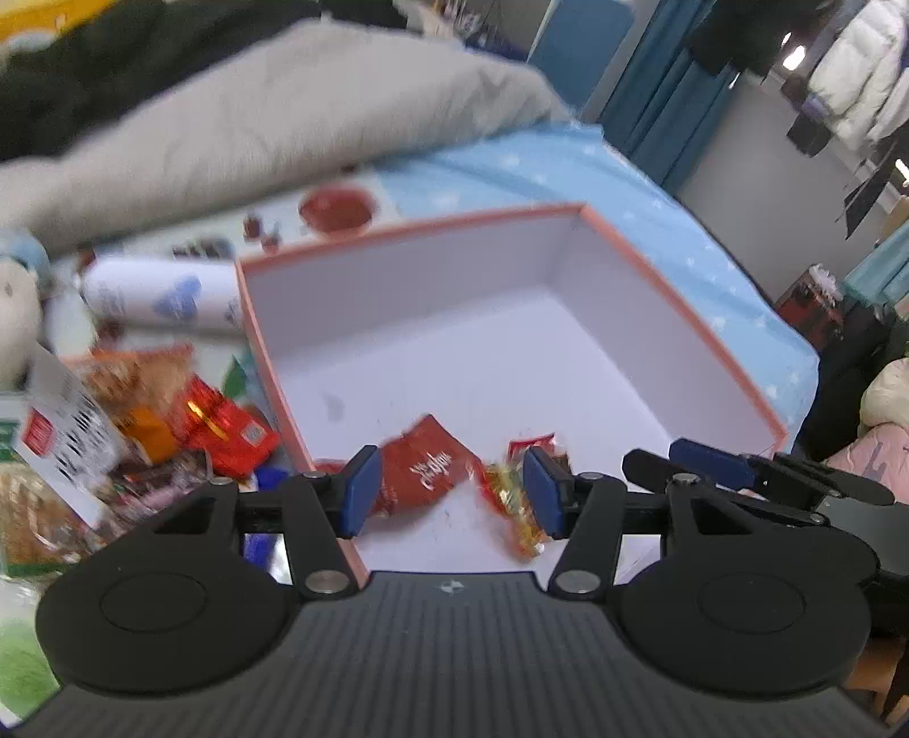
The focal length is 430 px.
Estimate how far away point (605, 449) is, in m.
0.374
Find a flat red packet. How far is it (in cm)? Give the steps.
Location: (423, 474)
Endpoints: (394, 438), (435, 500)
Size in the image = √((435 − 394)² + (500 − 438)²) = 74 px
True size ≈ 5.6 cm
Depth = focal length × true size ÷ size in the image = 430 × 5.6 ÷ 74 = 32.5 cm
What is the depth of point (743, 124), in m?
1.550
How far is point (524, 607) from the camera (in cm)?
5.4
